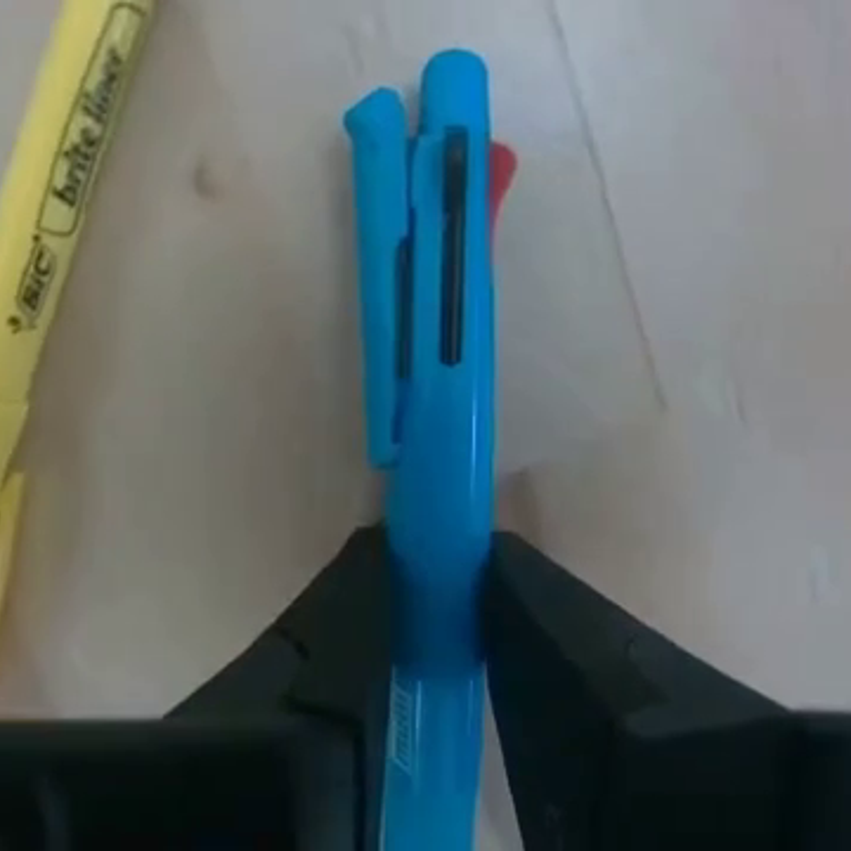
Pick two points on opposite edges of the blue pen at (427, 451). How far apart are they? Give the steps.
Physical size ≈ 1.5 cm
Edge pixels: (371, 453), (493, 450)
Size in the image = √((493 - 371)² + (453 - 450)²) = 122 px
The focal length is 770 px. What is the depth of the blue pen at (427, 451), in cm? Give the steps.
Distance = focal length × physical size / size in the image = 770 × 1.5 / 122 = 9.5 cm
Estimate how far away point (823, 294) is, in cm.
10.4
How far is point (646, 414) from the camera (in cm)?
10.6
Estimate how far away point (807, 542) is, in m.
0.112
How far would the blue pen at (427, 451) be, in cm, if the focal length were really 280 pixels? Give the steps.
Distance = focal length × physical size / size in the image = 280 × 1.5 / 122 = 3.4 cm
